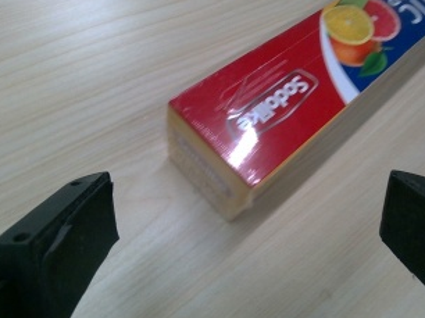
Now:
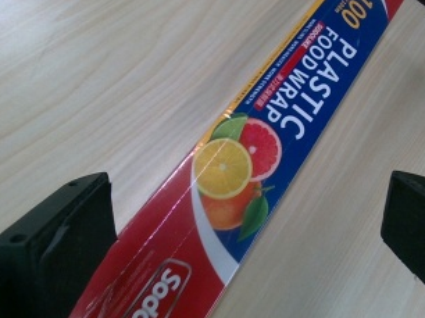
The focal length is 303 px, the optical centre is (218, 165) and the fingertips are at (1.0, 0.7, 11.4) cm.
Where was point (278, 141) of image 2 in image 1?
[397, 19]
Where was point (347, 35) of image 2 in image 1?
out of view
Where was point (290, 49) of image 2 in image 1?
out of view
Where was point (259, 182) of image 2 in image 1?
[378, 42]
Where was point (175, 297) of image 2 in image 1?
[303, 97]
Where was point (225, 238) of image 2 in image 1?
[348, 71]
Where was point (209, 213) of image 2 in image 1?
[335, 49]
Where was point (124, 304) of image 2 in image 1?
[258, 89]
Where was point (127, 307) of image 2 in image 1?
[261, 92]
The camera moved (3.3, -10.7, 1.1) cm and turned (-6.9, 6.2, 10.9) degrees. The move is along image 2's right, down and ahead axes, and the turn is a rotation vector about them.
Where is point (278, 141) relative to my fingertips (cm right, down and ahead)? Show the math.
In image 1: (397, 19)
Lens distortion: small
With the camera's turn undone = (397, 19) rotated by (6.9, -6.2, -10.9) degrees = (332, -49)
Disparity in y = -49 - 141 = -190 px
Pixels from centre = -49 - 165 = -214 px
Depth = (focal length * move down - pixels from centre * move ahead) / disparity = (303 * (-10.7) - (-214) * 1.1) / (-190) = (-3242.1 - (-235.4)) / (-190) = -3006.7 / (-190) = 15.8 cm
Right of the camera = (x - centre x) * depth / focal length = (278 - 218) * 15.8 / 303 = 3.1 cm
Down from the camera = (y - centre y) * depth / focal length = (141 - 165) * 15.8 / 303 = -1.3 cm
From the fingertips = (right, down, depth) - fingertips = (3.1, -1.3, 15.8) - (1.0, 0.7, 11.4) = (2.1, -2.0, 4.4) cm
If I closed now, would that point be between the fingertips? no
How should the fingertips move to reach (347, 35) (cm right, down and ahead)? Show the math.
In image 1: out of view, so can't triangulate
Depth by eye ~ 19.2 cm
Right of the camera = (x - centre x) * depth / focal length = (347 - 218) * 19.2 / 303 = 8.2 cm
Down from the camera = (y - centre y) * depth / focal length = (35 - 165) * 19.2 / 303 = -8.2 cm
From the fingertips = (right, down, depth) - fingertips = (8.2, -8.2, 19.2) - (1.0, 0.7, 11.4) = (7.2, -8.9, 7.8) cm
If I closed now, would that point be between the fingertips? no
